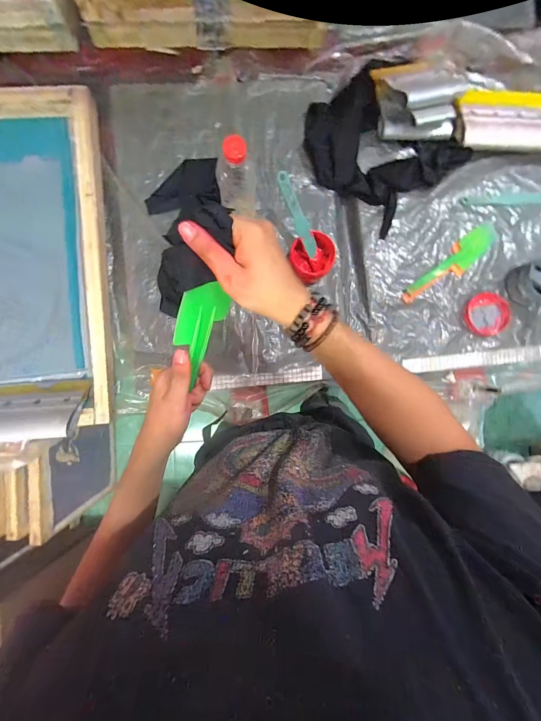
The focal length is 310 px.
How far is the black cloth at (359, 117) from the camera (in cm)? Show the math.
Edges: (311, 103), (415, 191)
True size ≈ 28.9 cm
Apparent size = √((415 - 311)² + (191 - 103)²) = 136 px
Distance = focal length × true size / apparent size = 310 × 28.9 / 136 = 65.9 cm
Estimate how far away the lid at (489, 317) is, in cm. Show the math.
Edges: (462, 314), (511, 314)
True size ≈ 10.7 cm
Apparent size = 511 - 462 = 49 px
Distance = focal length × true size / apparent size = 310 × 10.7 / 49 = 67.7 cm
